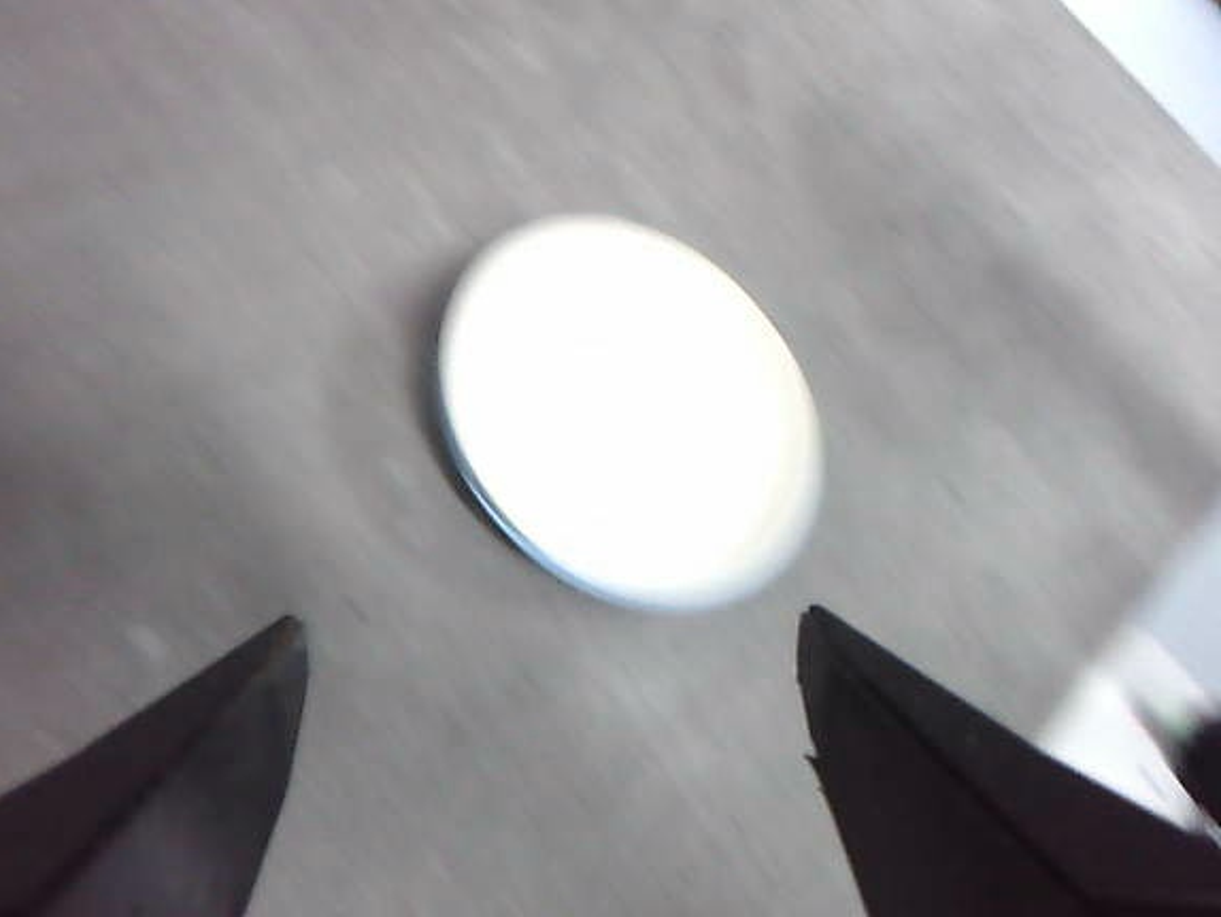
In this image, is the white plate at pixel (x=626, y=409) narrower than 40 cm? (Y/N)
Y
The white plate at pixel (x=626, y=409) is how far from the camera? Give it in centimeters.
50.3 cm or so.
